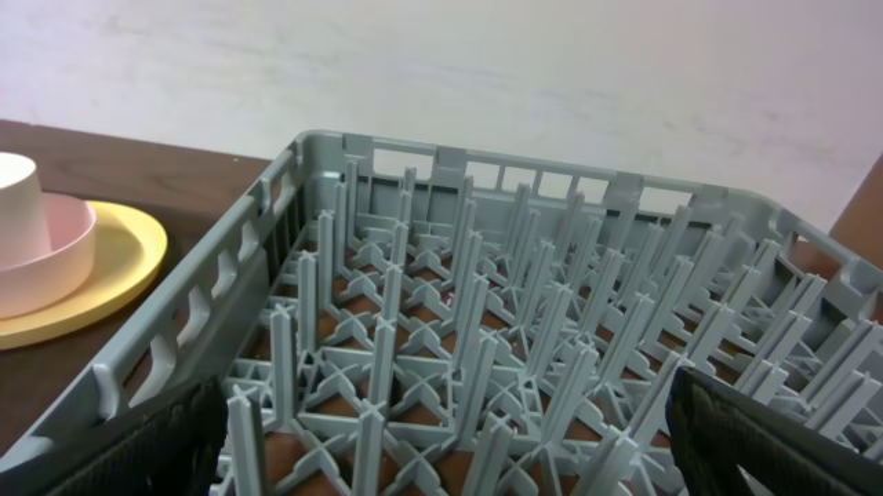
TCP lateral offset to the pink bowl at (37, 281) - left 10 in
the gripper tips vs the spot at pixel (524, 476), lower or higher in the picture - higher
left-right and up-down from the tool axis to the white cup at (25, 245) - left 11 in; down 2 in
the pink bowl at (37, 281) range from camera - 12 in
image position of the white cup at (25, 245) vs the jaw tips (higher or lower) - higher
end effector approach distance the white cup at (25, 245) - 8 in
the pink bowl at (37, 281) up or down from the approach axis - down
